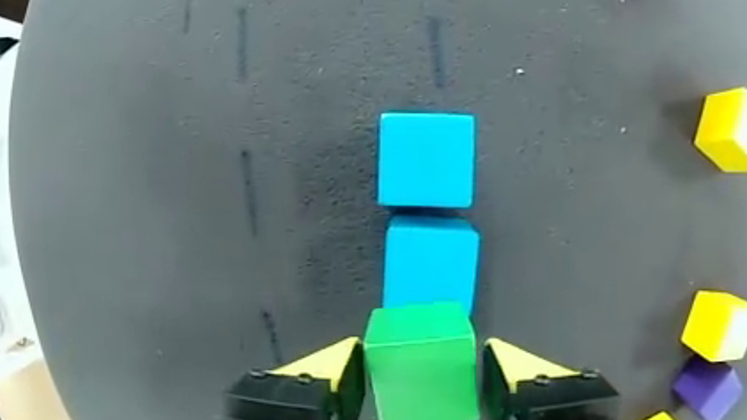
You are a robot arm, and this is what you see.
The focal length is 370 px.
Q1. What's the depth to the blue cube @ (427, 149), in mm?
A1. 118mm

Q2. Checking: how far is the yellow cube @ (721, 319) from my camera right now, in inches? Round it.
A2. 5in

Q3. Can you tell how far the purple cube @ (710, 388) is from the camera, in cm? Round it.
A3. 14cm

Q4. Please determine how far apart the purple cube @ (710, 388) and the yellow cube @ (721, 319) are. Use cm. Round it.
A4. 4cm

